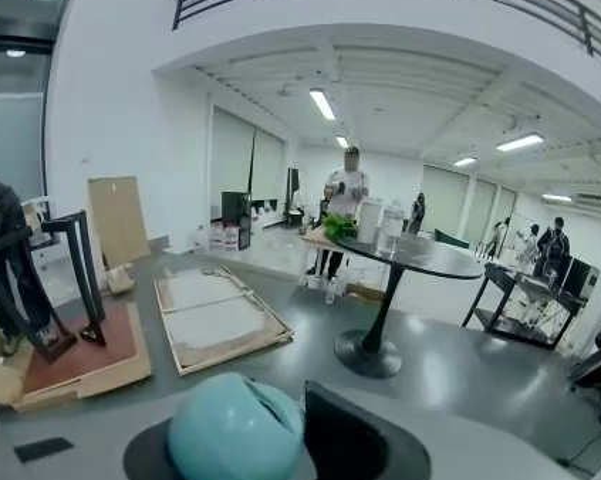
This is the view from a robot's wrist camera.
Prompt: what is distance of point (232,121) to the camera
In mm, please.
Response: 3895 mm

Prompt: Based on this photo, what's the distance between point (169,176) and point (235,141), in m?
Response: 1.882 m

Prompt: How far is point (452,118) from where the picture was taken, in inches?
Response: 129.5 in

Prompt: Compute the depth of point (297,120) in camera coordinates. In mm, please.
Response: 4961 mm

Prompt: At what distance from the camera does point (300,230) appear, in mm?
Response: 5800 mm

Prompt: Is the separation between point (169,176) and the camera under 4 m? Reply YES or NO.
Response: YES

